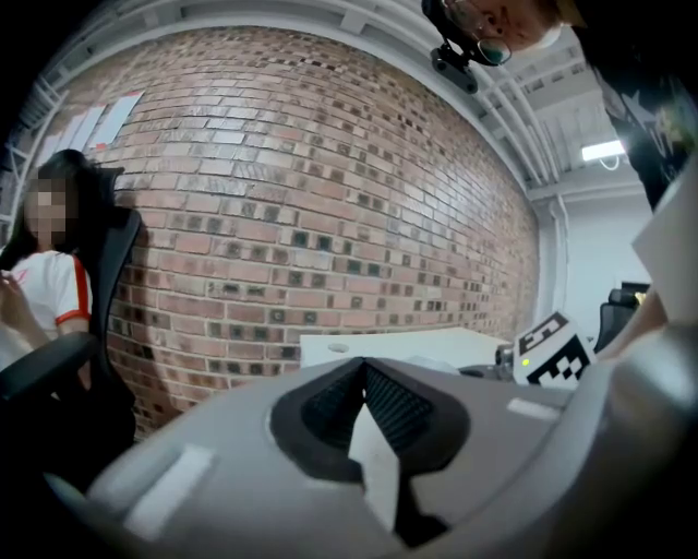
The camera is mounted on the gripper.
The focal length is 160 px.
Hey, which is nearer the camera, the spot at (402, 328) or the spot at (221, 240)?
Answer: spot at (221, 240)
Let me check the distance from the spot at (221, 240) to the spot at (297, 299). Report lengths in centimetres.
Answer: 27.0
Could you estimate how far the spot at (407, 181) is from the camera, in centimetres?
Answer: 60.0
